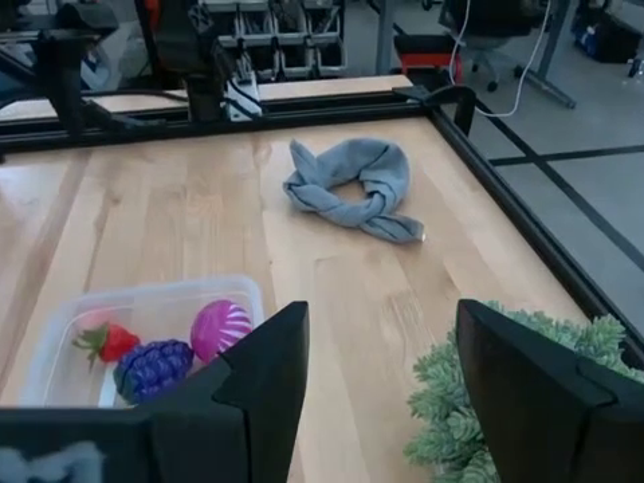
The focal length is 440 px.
### Which side edge of the image is the small strawberry at [106, 341] not nearer to than the spiky green plant, left or right?
(a) right
(b) left
(a) right

### After mirroring the image horizontally, which of the two has the larger x coordinate, the small strawberry at [106, 341] or the spiky green plant?
(a) the spiky green plant
(b) the small strawberry
(b) the small strawberry

### If the image is revealed gradually from the bottom up, which of the small strawberry at [106, 341] or the spiky green plant appears last?
(a) the spiky green plant
(b) the small strawberry
(b) the small strawberry

### Assuming the spiky green plant and the small strawberry at [106, 341] were identical in real size, which would cover fewer pixels, the small strawberry at [106, 341] or the spiky green plant?
(a) the spiky green plant
(b) the small strawberry
(b) the small strawberry

### In a depth visualization where nearer surfaces are drawn brighter, which would appear darker, the small strawberry at [106, 341] or the spiky green plant?
(a) the spiky green plant
(b) the small strawberry
(b) the small strawberry

